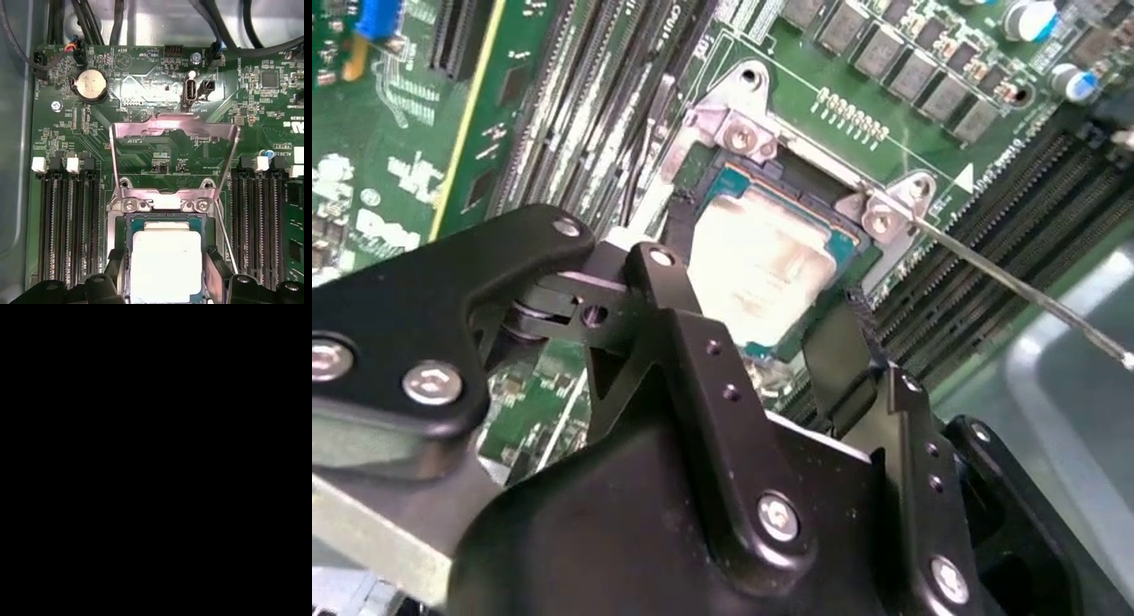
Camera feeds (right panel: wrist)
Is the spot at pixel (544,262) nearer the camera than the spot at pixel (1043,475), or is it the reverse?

the spot at pixel (544,262)

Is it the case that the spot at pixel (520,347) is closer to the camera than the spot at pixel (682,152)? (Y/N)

Y

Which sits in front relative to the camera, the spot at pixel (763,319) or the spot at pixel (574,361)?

the spot at pixel (763,319)

